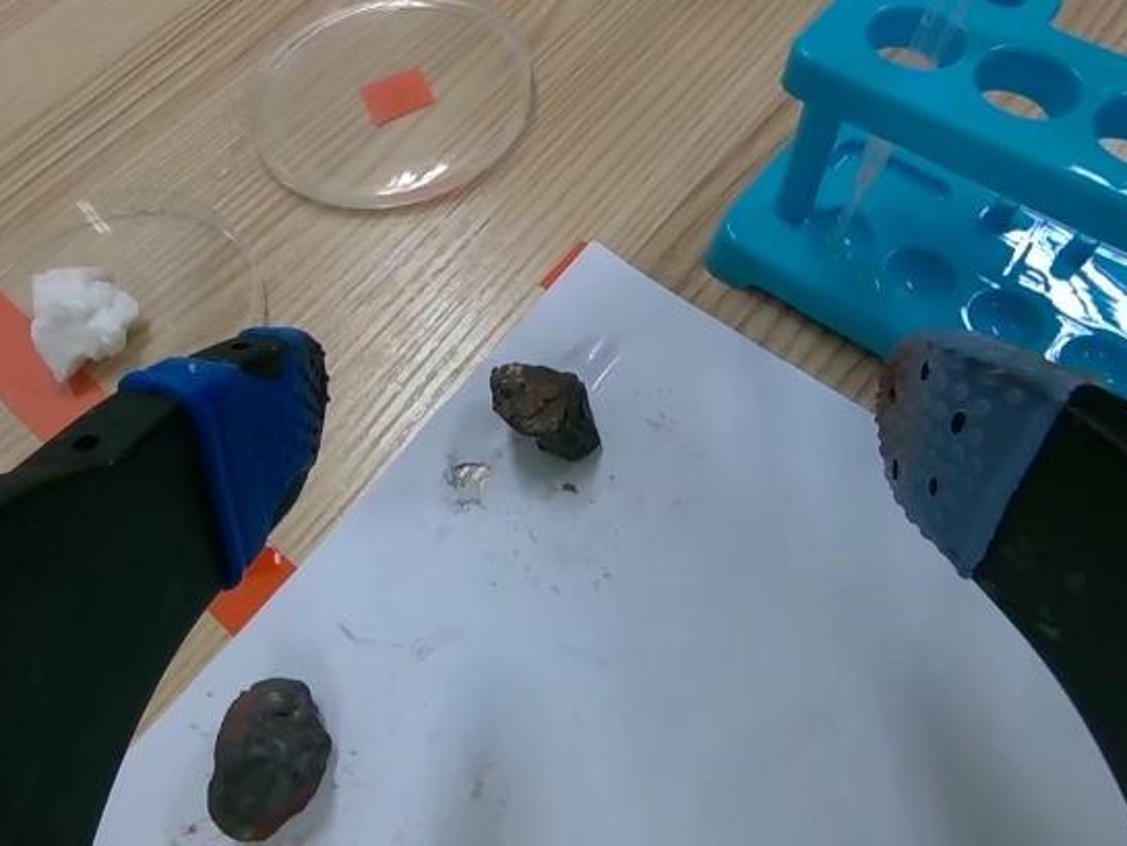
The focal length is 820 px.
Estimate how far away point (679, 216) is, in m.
0.23
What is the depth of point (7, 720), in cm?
6.6
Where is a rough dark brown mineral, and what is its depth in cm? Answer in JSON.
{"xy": [271, 743], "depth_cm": 15.3}
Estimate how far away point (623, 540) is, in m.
0.19
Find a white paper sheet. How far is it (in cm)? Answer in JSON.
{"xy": [714, 644], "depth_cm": 17.3}
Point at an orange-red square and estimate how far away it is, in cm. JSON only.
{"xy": [396, 96], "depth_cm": 26.4}
